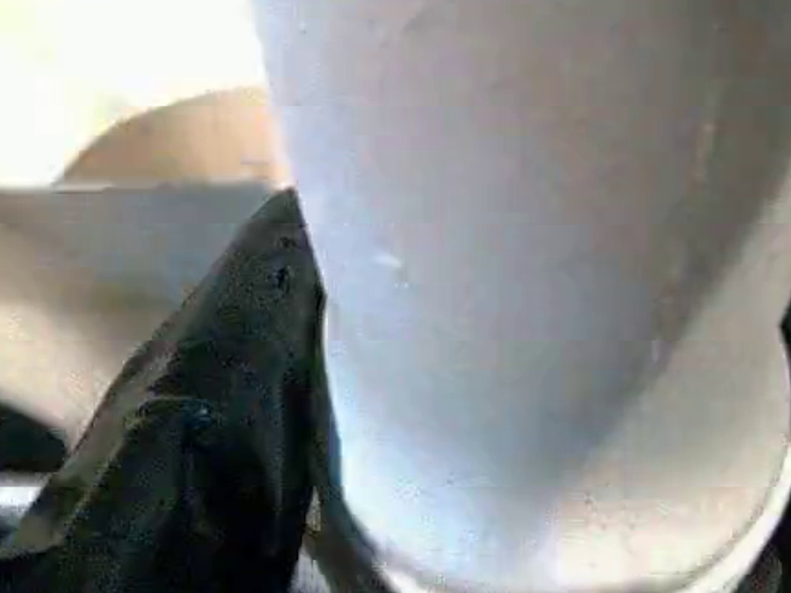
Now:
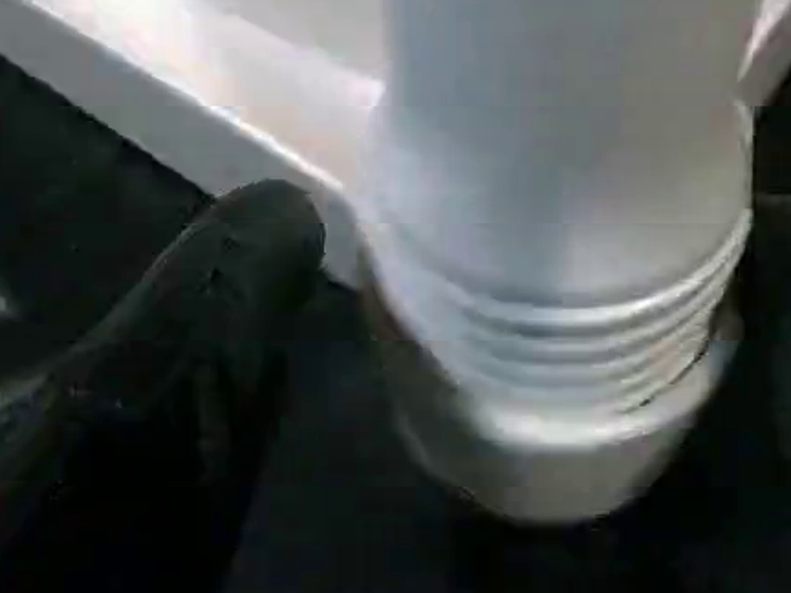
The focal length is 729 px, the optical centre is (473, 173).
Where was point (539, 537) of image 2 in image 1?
out of view
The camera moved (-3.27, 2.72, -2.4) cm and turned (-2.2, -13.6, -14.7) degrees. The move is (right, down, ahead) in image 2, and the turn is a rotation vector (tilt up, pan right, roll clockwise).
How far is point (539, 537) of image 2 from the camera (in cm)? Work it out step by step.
In image 1: out of view, so can't triangulate
Depth ≈ 11.0 cm
